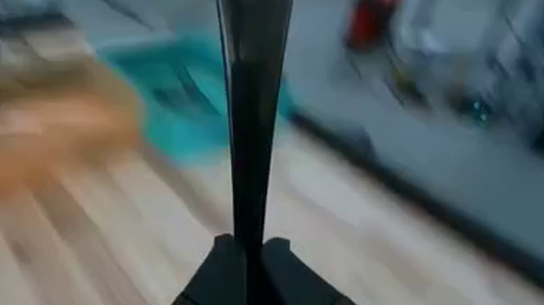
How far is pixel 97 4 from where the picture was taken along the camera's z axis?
11.652ft

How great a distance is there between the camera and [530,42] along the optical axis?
2.86m

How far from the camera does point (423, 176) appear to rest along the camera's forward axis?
7.454 ft

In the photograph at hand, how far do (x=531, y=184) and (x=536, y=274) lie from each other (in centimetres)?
211.2

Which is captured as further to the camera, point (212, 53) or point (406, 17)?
point (406, 17)

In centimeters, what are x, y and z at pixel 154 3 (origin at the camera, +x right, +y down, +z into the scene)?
(-97.7, -123.3, 380.0)

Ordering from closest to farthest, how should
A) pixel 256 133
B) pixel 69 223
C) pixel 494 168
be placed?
pixel 256 133, pixel 69 223, pixel 494 168

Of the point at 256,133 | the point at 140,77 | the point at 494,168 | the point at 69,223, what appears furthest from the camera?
the point at 494,168

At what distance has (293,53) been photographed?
11.121 ft

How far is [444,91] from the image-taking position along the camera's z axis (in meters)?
3.13

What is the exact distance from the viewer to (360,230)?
1.648 ft

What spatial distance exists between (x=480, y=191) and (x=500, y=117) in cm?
92.5

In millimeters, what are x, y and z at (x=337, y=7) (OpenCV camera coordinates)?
(574, -1317, 4440)

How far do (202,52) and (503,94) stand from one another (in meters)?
2.72

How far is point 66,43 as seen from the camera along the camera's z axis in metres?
0.73

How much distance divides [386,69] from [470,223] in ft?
9.77

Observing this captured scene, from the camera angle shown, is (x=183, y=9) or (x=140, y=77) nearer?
(x=140, y=77)

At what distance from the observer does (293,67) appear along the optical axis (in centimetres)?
319.1

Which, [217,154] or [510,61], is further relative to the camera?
[510,61]

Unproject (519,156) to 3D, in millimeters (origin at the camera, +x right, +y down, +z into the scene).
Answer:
(1250, 25, 2576)

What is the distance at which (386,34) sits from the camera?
365.6cm

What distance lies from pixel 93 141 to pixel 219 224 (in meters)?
0.17

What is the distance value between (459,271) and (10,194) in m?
0.46
